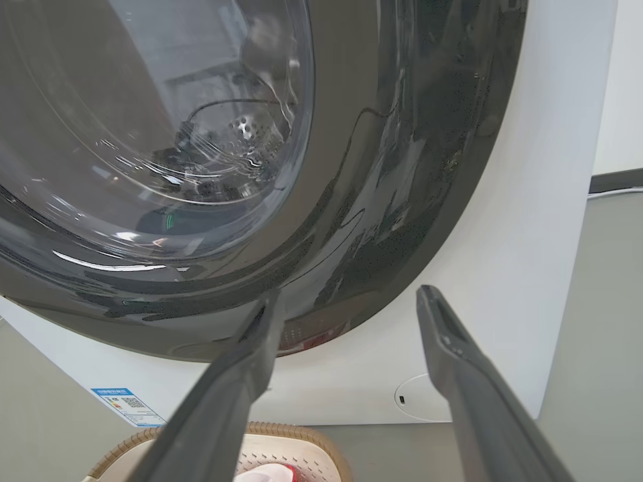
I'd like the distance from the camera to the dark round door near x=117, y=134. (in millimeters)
272 mm from the camera.

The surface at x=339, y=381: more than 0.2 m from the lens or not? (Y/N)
Y

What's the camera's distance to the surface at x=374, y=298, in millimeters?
Estimated at 236 mm.

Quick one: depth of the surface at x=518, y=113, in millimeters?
Around 167 mm.

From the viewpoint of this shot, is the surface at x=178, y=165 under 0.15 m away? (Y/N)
N

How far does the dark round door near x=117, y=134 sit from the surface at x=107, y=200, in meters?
Around 0.060 m.

